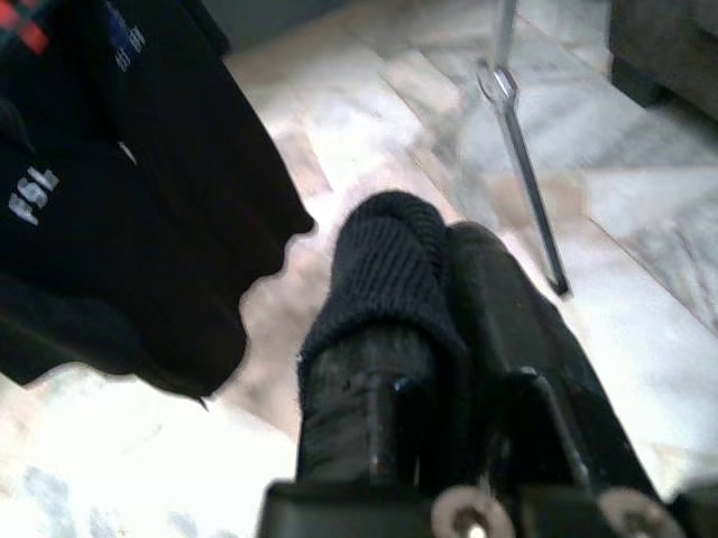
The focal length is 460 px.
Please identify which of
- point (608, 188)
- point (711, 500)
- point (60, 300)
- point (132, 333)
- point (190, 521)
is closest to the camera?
point (711, 500)

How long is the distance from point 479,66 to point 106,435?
93.1 centimetres

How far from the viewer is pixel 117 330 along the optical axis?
450 mm

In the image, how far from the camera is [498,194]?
0.951 meters

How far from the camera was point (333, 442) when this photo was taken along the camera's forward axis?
7.1 cm

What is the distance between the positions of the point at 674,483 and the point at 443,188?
2.121 ft

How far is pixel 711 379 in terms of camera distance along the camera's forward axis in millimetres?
690

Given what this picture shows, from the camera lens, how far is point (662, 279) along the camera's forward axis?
795 millimetres

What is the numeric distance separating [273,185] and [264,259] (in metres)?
0.130

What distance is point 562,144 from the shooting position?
98.7 centimetres

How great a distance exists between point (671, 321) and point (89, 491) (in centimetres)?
106.4

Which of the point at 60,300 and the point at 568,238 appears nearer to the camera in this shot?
the point at 60,300

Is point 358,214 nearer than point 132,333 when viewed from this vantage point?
Yes

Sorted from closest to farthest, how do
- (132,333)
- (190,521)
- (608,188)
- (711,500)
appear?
(711,500) → (132,333) → (190,521) → (608,188)

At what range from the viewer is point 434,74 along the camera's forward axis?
1.212m

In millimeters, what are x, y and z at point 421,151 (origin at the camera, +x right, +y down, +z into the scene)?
(150, -266, 1066)

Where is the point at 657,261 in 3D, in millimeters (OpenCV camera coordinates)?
(544, -6, 813)

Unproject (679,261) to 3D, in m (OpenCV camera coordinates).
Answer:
(0.577, -0.006, 0.805)

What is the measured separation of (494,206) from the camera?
937 millimetres

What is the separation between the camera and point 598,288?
2.657 feet

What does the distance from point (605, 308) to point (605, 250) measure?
12.2 centimetres

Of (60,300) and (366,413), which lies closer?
(366,413)

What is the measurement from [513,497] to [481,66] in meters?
0.707
